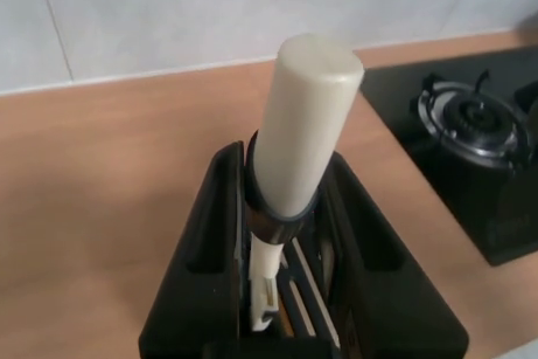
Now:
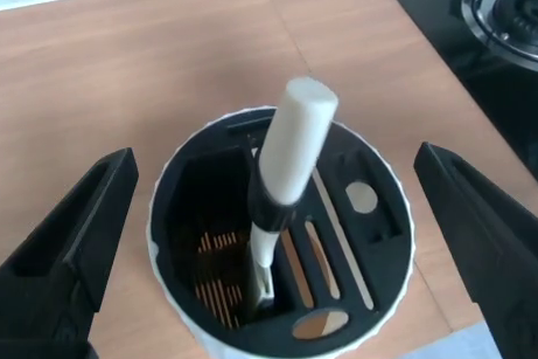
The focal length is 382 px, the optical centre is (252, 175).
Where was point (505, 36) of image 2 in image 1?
[454, 133]
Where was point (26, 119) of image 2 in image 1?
[42, 189]
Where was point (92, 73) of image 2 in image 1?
[104, 150]
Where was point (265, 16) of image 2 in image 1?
[255, 108]
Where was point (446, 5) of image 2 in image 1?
[406, 104]
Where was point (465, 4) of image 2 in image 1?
[421, 104]
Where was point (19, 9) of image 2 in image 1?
[42, 91]
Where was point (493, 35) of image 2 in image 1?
[444, 132]
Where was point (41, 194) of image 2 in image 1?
[53, 258]
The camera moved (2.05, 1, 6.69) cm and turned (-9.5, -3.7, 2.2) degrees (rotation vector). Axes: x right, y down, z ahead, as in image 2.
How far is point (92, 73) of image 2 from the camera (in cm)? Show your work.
In image 1: (104, 150)
Lens distortion: small
Without the rotation = (104, 150) rotated by (9.5, 3.7, -2.2) degrees = (127, 92)
Parallax in x = 127 − 92 = 35 px
Pixels from centre = 127 − 252 = -125 px
Depth = (focal length × move right − pixels from centre × move ahead) / parallax = (382 × 2.05 − (-125) × 6.69) / 35 = (783.1 − (-836.25)) / 35 = 1619.35 / 35 = 46.3 cm
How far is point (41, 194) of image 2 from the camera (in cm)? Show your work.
In image 1: (53, 258)
Lens distortion: small
Without the rotation = (53, 258) rotated by (9.5, 3.7, -2.2) degrees = (89, 199)
Parallax in x = 89 − 41 = 48 px
Pixels from centre = 89 − 252 = -163 px
Depth = (focal length × move right − pixels from centre × move ahead) / parallax = (382 × 2.05 − (-163) × 6.69) / 48 = (783.1 − (-1090.47)) / 48 = 1873.57 / 48 = 39.0 cm
